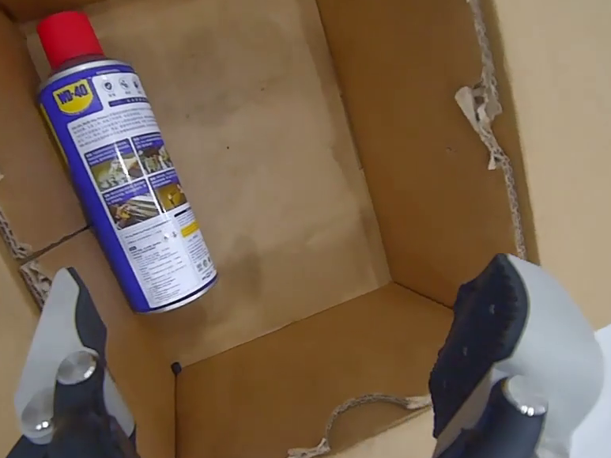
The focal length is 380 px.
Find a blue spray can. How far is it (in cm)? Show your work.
Pixel: (125, 165)
Edges: (56, 14), (179, 307)
Size in pixels = √((179 − 56)² + (307 − 14)²) = 318 px
Real size ≈ 19.3 cm
Depth = focal length × real size ÷ size in pixels = 380 × 19.3 ÷ 318 = 23.1 cm
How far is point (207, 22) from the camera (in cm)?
28.0
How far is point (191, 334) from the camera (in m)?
0.32
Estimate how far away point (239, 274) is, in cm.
32.3
